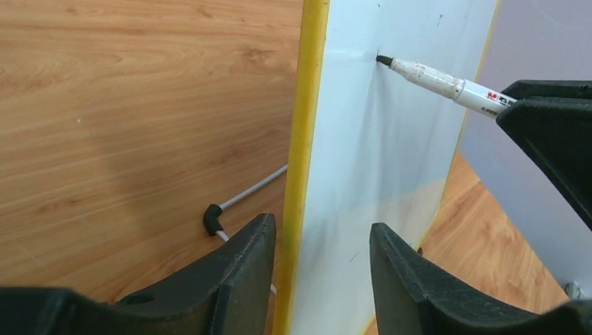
> For this image, determine the depth of the surface at column 453, row 95.
15.4 cm
> For this image, determine the depth of the surface at column 578, row 204.
15.0 cm
> For this image, determine the depth of the surface at column 267, row 164.
38.7 cm
> For this image, determine the depth of the surface at column 395, row 111.
19.9 cm
> For this image, determine the depth of the surface at column 354, row 172.
17.2 cm
> For this image, determine the depth of the surface at column 476, row 230.
58.1 cm
> I'd like to know the distance between the surface at column 354, row 172 and the surface at column 237, row 22.
37.8 cm
> Does the surface at column 237, row 22 lie beyond 110 cm of the camera?
no
